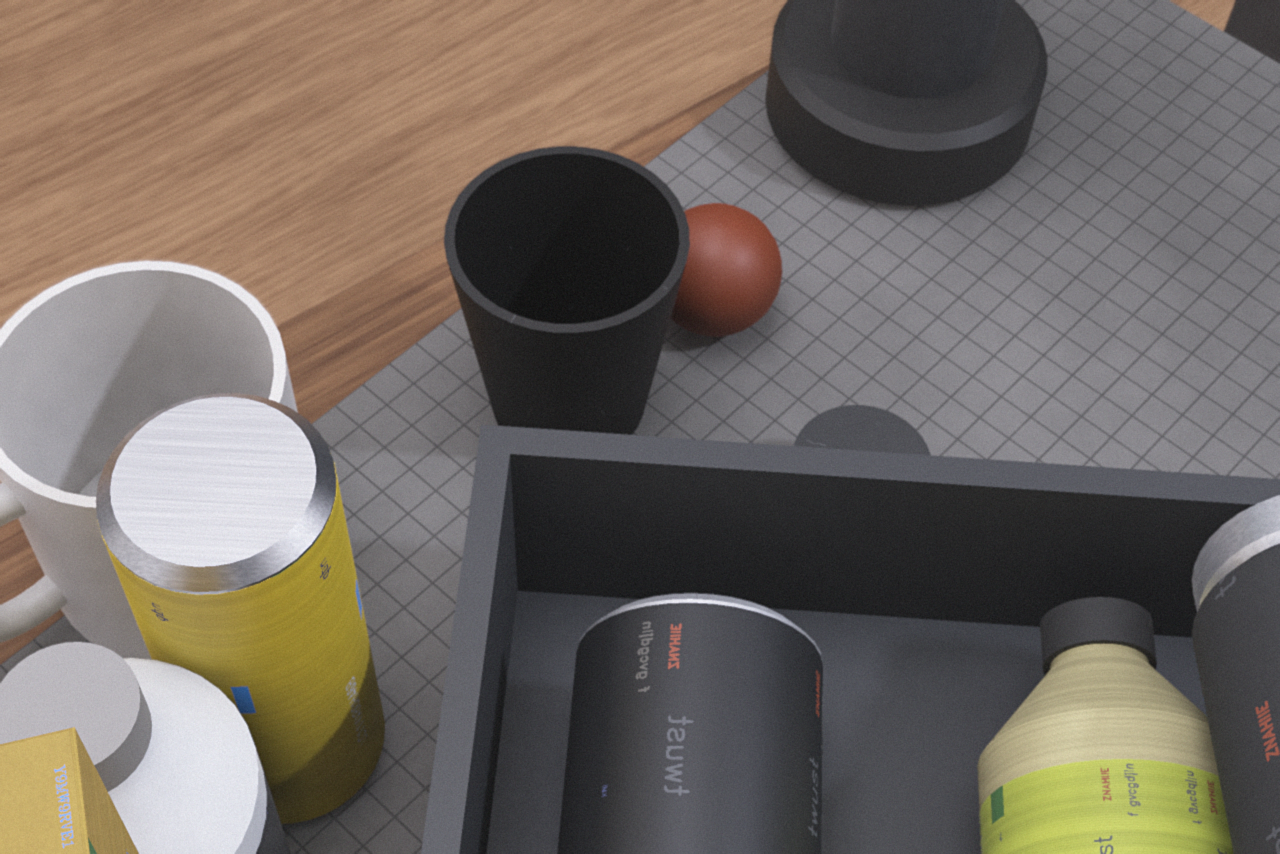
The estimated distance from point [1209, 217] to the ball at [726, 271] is 18.6 cm.
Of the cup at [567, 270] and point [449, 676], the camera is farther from the cup at [567, 270].
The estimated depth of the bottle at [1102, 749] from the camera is 44.8 cm.
